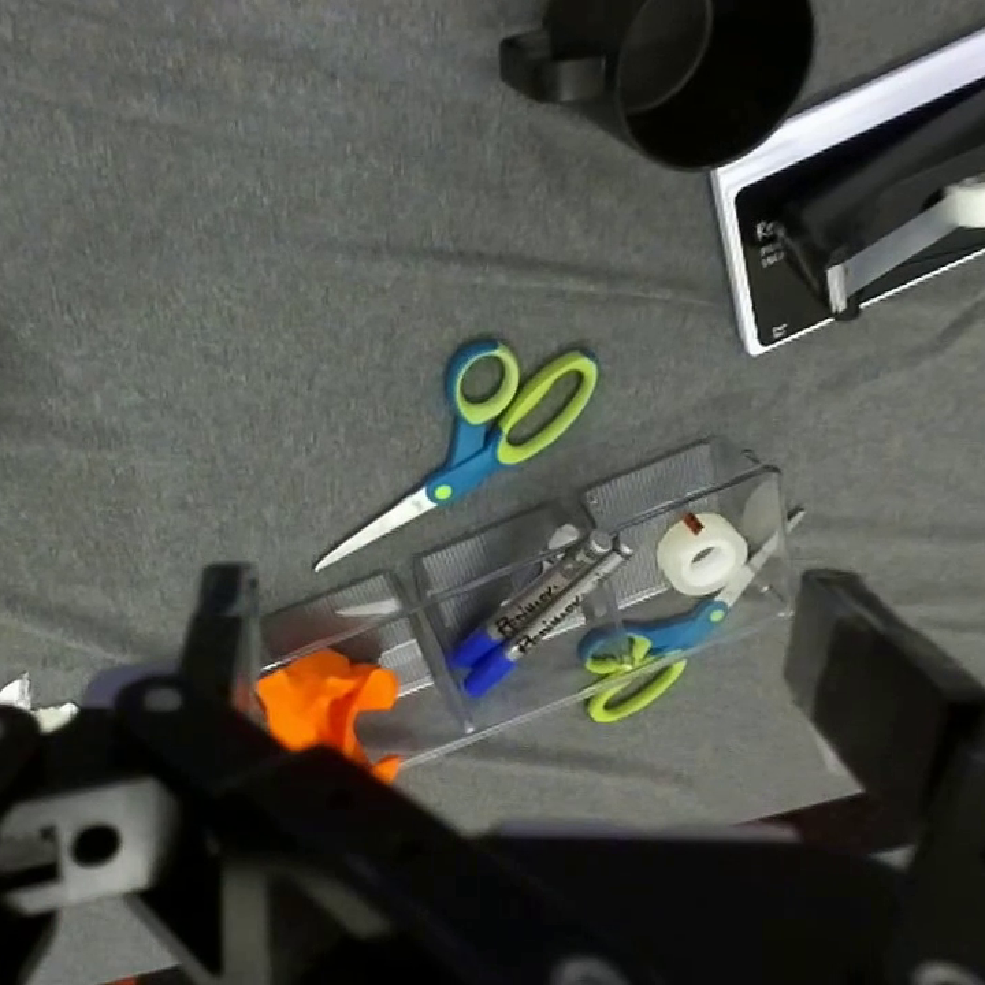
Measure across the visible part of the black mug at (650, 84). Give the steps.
Actual size ≈ 11.4 cm
Endpoints: (512, 84), (802, 84)
Size in pixels = 802 − 512 = 290 px
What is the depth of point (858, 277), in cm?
47.6
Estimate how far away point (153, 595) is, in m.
0.617
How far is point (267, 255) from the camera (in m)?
0.508
